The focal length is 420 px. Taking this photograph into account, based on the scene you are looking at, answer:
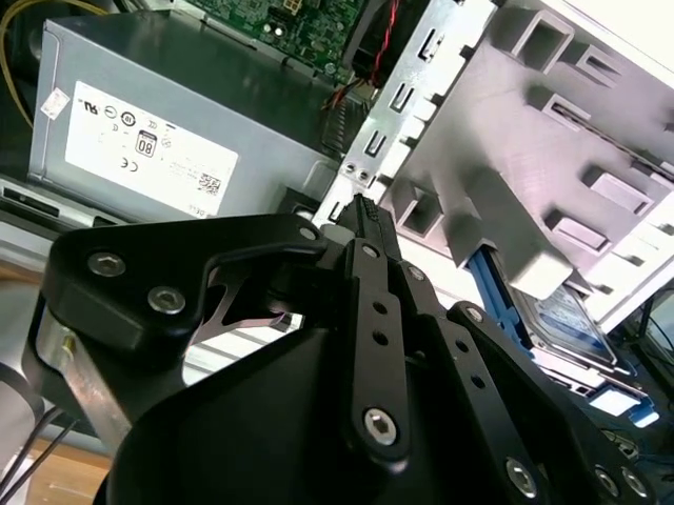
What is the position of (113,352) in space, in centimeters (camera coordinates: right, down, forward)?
(-3.9, 1.8, 7.2)

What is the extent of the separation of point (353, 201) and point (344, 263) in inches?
1.91

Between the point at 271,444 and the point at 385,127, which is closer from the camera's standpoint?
the point at 271,444

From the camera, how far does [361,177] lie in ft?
0.62

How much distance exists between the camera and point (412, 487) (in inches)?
2.50

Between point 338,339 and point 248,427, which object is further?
point 338,339

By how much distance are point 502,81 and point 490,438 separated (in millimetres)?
313

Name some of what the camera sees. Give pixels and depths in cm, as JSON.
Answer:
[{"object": "disk", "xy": [569, 321], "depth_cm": 31.0}]

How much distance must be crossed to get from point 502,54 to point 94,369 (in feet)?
1.09

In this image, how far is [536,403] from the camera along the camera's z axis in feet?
0.31

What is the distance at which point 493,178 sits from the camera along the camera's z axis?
0.34 m

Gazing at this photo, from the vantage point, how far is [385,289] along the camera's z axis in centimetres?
10.5

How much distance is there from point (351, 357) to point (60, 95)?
0.19m

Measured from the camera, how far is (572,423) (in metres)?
0.09

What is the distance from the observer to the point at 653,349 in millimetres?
1164

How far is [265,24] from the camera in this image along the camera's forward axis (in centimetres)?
28.8

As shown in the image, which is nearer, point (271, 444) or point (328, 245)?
point (271, 444)

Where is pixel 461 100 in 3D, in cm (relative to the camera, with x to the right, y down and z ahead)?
(9.9, -11.8, 32.6)
